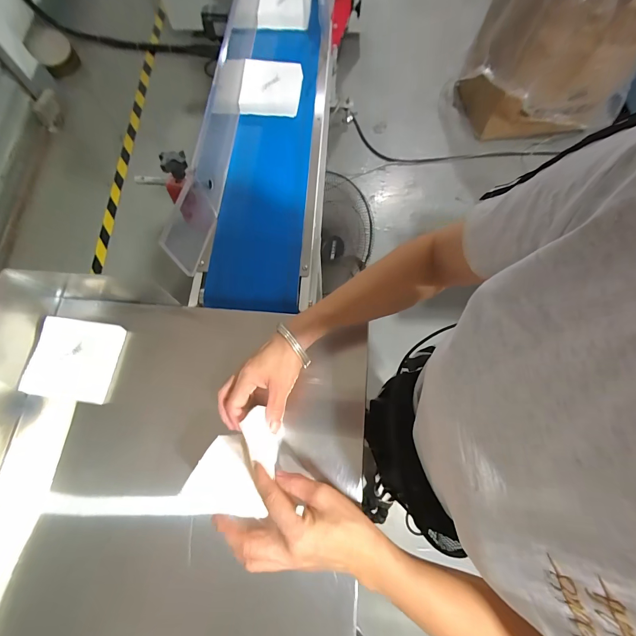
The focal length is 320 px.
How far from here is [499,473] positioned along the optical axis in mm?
209

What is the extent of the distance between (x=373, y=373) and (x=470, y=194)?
1063 mm

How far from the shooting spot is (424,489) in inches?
16.14

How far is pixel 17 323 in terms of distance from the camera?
469 millimetres

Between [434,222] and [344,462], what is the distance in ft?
4.089

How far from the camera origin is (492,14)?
150.6cm

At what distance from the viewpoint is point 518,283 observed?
211mm

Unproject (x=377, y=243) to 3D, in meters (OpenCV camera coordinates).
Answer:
(0.302, -0.368, 1.590)

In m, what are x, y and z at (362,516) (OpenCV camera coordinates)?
(0.043, 0.191, 0.293)

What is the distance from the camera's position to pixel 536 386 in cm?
19.3

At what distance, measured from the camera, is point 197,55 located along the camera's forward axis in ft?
6.272

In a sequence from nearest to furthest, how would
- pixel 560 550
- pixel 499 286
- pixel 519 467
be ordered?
1. pixel 560 550
2. pixel 519 467
3. pixel 499 286

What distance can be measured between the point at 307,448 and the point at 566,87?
1789 mm

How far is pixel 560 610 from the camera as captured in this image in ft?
0.563

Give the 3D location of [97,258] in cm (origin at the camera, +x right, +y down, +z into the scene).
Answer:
(-107.0, -28.2, 156.9)

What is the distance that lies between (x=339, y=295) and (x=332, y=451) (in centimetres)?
62.9

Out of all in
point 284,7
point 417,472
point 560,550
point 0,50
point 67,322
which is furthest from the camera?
point 0,50

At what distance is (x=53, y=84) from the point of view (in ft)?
6.062

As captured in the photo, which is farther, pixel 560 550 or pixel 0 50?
pixel 0 50

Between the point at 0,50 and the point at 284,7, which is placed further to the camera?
the point at 0,50

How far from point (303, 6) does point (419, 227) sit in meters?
1.067

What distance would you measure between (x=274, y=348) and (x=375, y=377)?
3.762ft

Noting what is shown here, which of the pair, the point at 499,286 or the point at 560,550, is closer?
the point at 560,550
